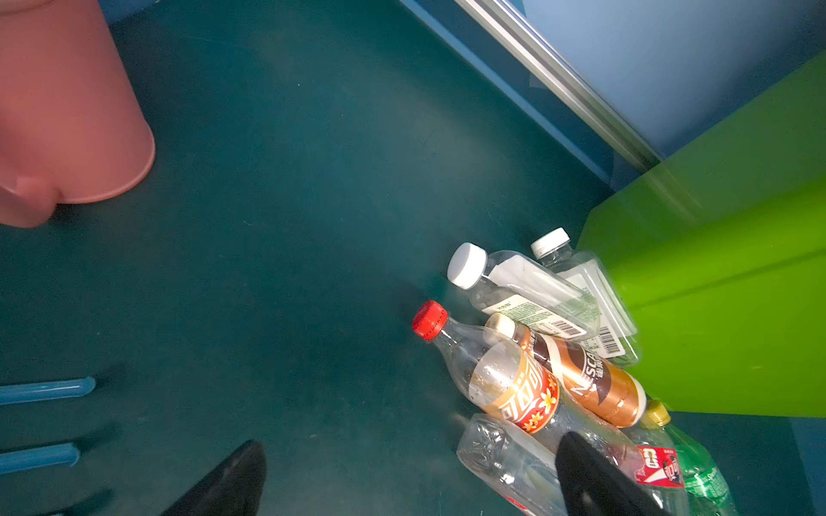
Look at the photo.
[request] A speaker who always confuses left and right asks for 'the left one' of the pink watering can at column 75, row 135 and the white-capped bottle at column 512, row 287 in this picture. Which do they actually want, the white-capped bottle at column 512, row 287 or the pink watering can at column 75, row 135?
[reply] the white-capped bottle
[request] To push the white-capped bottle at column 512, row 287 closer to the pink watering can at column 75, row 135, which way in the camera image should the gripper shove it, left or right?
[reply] left
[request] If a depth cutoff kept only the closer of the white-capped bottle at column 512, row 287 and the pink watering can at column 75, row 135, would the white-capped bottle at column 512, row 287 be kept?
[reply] no
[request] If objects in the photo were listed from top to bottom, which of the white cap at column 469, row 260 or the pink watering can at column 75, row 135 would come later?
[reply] the white cap
